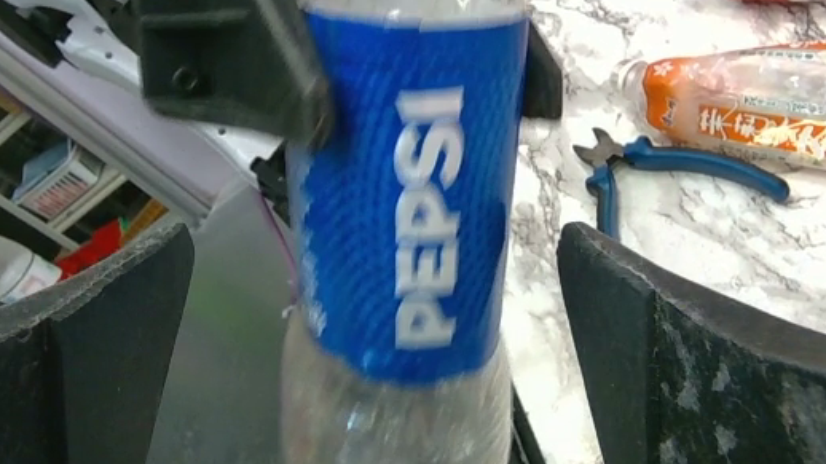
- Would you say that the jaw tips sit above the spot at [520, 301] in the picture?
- yes
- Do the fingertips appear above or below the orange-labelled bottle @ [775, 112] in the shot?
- below
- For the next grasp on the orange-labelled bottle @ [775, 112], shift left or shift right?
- right
